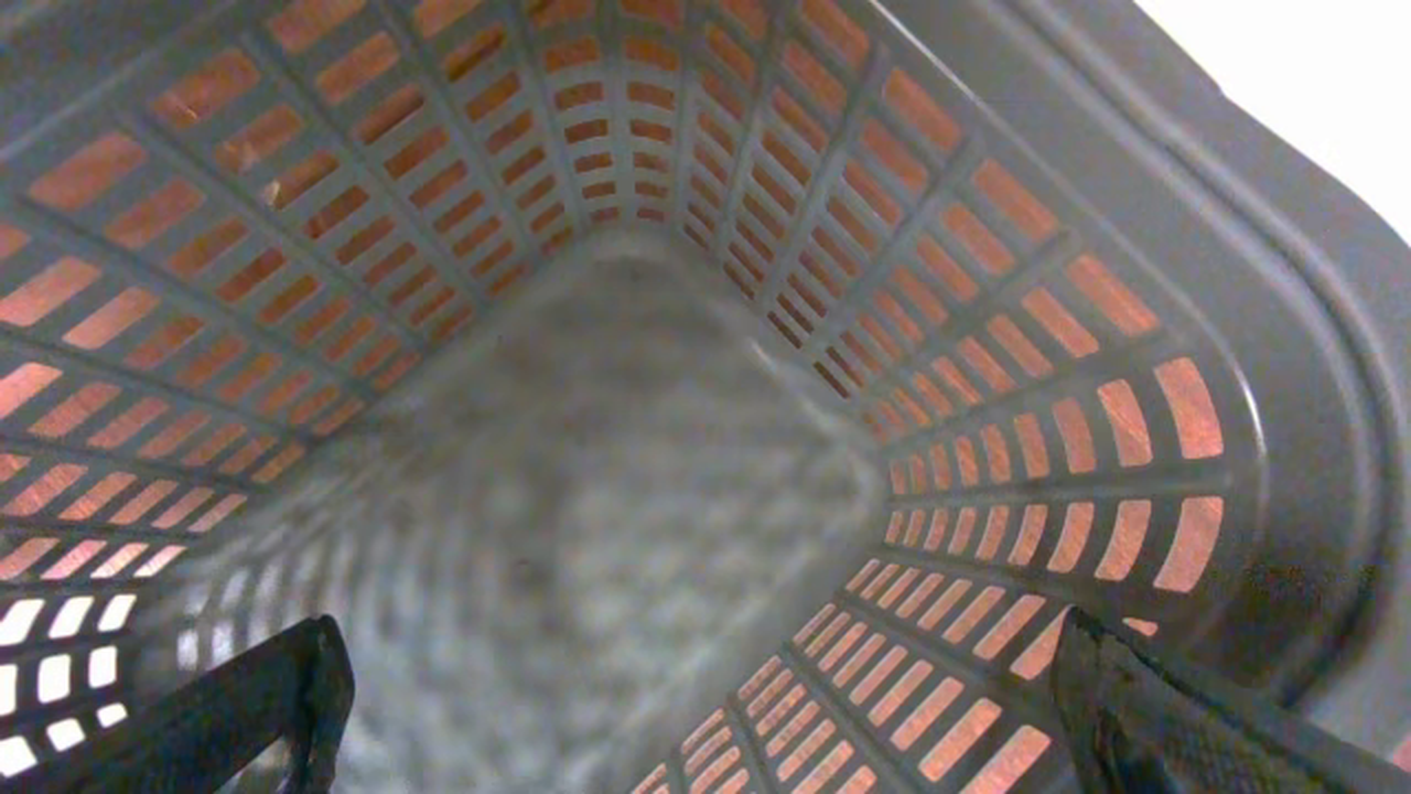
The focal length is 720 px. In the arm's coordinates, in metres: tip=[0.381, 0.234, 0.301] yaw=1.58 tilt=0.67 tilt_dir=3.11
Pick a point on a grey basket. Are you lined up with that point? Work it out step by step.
Grey basket: pixel (922, 221)
Where the gripper would land, going straight down: (687, 579)
Offset right in the picture ≈ 0.070 m
Offset up in the picture ≈ 0.113 m
Picture right, in the arm's axes = (cos(yaw), sin(yaw)) = (cos(1.58), sin(1.58)) = (-0.009, 1.000)
Picture up, in the arm's axes = (-sin(yaw), cos(yaw)) = (-1.000, -0.009)
Move = offset right × picture right + offset up × picture up = 0.070 × (-0.009, 1.000) + 0.113 × (-1.000, -0.009) = (-0.114, 0.069) m
Goal = tip + move = (0.381, 0.234) + (-0.114, 0.069) = (0.267, 0.303) m
Length of the move = √((-0.114)² + 0.069²) = 0.133 m
Lined up (within 0.02 m)? 0.133 ≥ 0.02, so no
